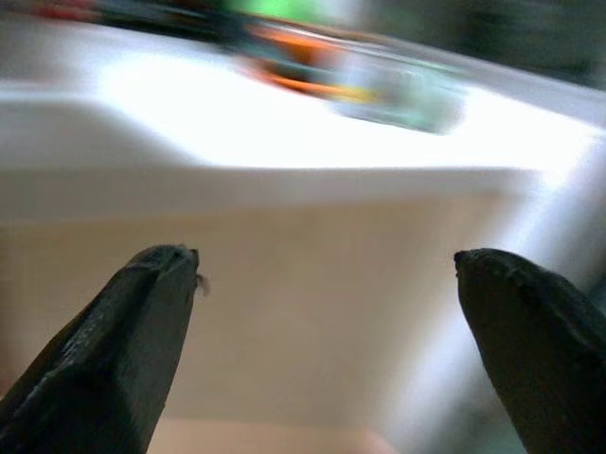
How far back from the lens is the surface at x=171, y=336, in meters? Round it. about 0.09 meters
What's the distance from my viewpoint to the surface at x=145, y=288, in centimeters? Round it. about 7 centimeters
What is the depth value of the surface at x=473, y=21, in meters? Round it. about 1.01 meters
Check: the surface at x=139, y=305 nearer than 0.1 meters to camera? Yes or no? yes
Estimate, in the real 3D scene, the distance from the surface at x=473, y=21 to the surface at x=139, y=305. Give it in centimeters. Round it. about 119 centimeters
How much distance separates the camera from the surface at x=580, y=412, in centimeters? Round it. about 6 centimeters
